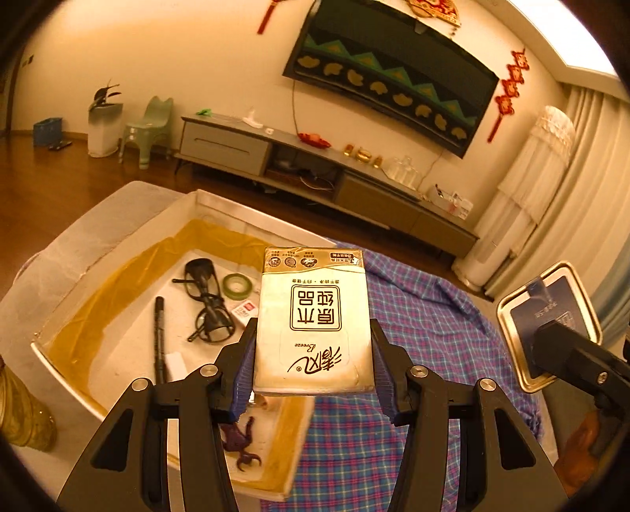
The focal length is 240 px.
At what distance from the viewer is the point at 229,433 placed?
0.637 ft

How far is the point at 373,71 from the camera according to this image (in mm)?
1181

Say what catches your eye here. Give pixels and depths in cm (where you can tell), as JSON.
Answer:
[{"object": "white container", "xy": [118, 253], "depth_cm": 19.2}, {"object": "green stool", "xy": [147, 129], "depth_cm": 123.7}, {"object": "white bin", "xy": [102, 125]}, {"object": "green tape roll", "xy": [236, 285], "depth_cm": 37.1}, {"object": "TV cabinet", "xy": [315, 165], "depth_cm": 167.5}, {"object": "dark purple toy", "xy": [242, 442], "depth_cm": 18.8}]

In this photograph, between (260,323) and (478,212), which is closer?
(260,323)

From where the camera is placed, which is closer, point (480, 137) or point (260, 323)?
point (260, 323)

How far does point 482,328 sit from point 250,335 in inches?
24.91

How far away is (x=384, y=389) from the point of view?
0.08m

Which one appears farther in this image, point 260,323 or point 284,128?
point 284,128

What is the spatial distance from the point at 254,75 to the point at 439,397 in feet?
6.17

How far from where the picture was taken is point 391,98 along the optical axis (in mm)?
1284

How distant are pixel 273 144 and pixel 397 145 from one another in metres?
0.91

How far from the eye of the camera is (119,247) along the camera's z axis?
190 millimetres

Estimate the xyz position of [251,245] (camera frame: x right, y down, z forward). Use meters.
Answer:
(-0.089, -0.023, 0.355)

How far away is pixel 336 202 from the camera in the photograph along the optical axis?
150.4 centimetres

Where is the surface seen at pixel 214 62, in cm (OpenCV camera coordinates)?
(-70.9, -143.9, 121.6)

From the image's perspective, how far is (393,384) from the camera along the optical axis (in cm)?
7.2

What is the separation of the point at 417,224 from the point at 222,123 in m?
1.45

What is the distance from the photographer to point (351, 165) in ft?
4.72
